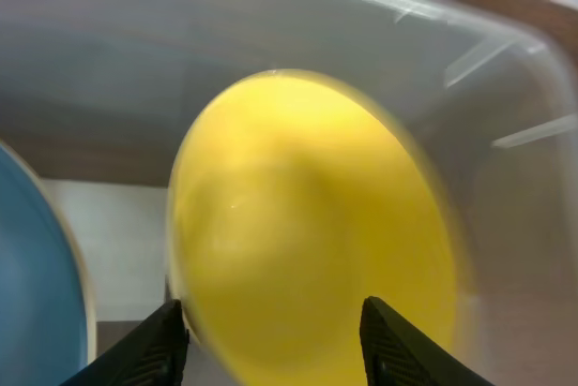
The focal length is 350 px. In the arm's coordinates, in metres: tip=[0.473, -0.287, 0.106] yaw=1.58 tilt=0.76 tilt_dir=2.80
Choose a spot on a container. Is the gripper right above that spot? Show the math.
Container: pixel (101, 73)
Spot straight below the gripper: (213, 297)
Gap right in the picture ≈ -0.074 m
Gap up in the picture ≈ 0.127 m
Picture right, in the arm's axes = (cos(yaw), sin(yaw)) = (cos(1.58), sin(1.58)) = (-0.009, 1.000)
Picture up, in the arm's axes = (-sin(yaw), cos(yaw)) = (-1.000, -0.009)
Move = gap right × picture right + gap up × picture up = -0.074 × (-0.009, 1.000) + 0.127 × (-1.000, -0.009) = (-0.126, -0.075) m
Target = tip + move = (0.473, -0.287) + (-0.126, -0.075) = (0.347, -0.362) m
Distance to move = √((-0.126)² + (-0.075)²) = 0.147 m
Lined up (within 0.02 m)? 0.147 ≥ 0.02, so no
